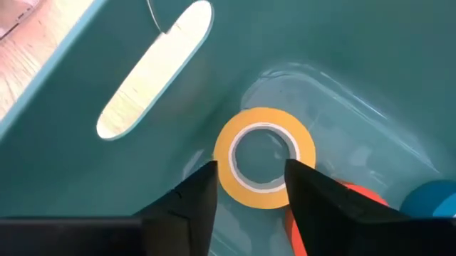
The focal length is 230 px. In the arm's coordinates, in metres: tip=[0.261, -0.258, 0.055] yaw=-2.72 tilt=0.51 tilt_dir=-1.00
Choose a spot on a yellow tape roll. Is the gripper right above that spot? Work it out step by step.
Yellow tape roll: pixel (265, 156)
Where the gripper would land: (250, 166)
Offset right in the picture: about 0.010 m
Offset up in the picture: about 0.007 m
Picture right, in the arm's axes = (cos(yaw), sin(yaw)) = (cos(-2.72), sin(-2.72)) = (-0.912, -0.409)
Picture up, in the arm's axes = (-sin(yaw), cos(yaw)) = (0.409, -0.912)
Move = offset right * picture right + offset up * picture up = 0.010 * (-0.912, -0.409) + 0.007 * (0.409, -0.912) = (-0.006, -0.010) m
New position = tip + move = (0.261, -0.258) + (-0.006, -0.010) = (0.255, -0.268) m
Distance to move = sqrt((-0.006)^2 + (-0.010)^2) = 0.012 m
Lined up (within 0.02 m)? 0.012 < 0.02, so yes
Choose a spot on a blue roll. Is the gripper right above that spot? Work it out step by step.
Blue roll: pixel (434, 203)
Where the gripper would land: (250, 166)
Offset right in the picture: about 0.111 m
Offset up in the picture: about -0.021 m
Picture right, in the arm's axes = (cos(yaw), sin(yaw)) = (cos(-2.72), sin(-2.72)) = (-0.912, -0.409)
Picture up, in the arm's axes = (-sin(yaw), cos(yaw)) = (0.409, -0.912)
Move = offset right * picture right + offset up * picture up = 0.111 * (-0.912, -0.409) + (-0.021) * (0.409, -0.912) = (-0.110, -0.026) m
New position = tip + move = (0.261, -0.258) + (-0.110, -0.026) = (0.151, -0.284) m
Distance to move = sqrt((-0.110)^2 + (-0.026)^2) = 0.113 m
Lined up (within 0.02 m)? 0.113 >= 0.02, so no
